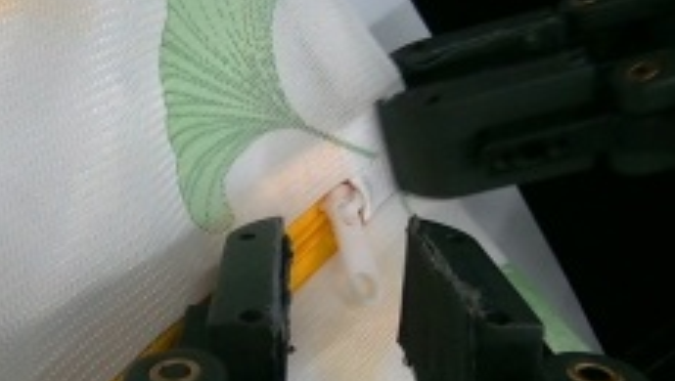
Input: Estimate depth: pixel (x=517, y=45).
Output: 15.0 cm.
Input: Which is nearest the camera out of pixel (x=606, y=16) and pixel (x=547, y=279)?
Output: Pixel (x=606, y=16).
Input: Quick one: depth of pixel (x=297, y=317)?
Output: 11.5 cm.
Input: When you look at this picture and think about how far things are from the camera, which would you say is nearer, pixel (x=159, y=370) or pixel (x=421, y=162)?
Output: Pixel (x=159, y=370).
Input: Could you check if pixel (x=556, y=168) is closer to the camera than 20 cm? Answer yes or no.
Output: Yes.
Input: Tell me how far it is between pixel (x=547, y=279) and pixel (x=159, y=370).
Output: 15.0 cm.
